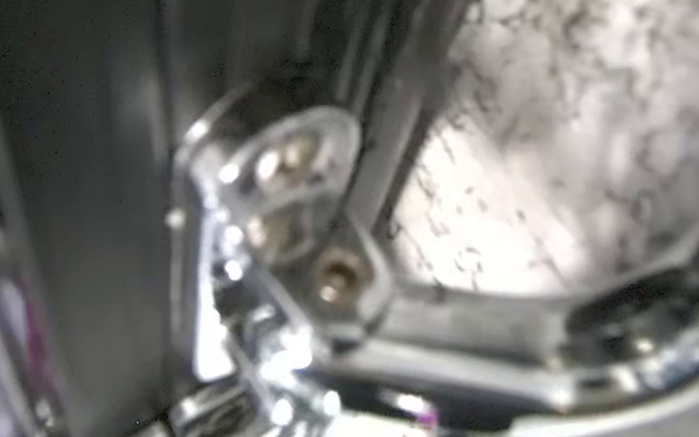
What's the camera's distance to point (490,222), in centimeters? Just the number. 7
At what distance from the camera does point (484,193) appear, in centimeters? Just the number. 7
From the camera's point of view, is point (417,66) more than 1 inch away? yes
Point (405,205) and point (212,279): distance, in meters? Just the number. 0.03
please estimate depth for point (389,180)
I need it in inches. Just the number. 3
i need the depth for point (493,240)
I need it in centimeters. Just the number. 7
